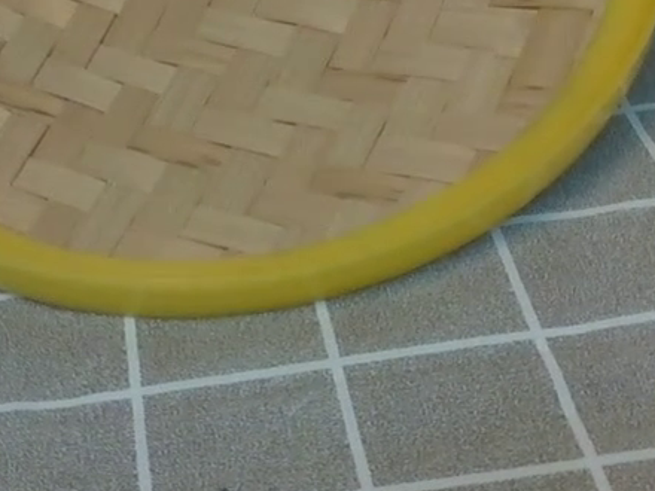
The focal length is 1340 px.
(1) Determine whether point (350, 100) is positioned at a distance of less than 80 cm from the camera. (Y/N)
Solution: Y
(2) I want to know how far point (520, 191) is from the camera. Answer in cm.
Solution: 34.5 cm
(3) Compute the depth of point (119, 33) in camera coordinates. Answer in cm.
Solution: 39.6 cm
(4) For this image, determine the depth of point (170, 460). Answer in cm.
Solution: 29.8 cm
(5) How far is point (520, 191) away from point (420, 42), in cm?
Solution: 6.6 cm
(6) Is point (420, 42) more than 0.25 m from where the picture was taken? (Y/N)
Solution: Y
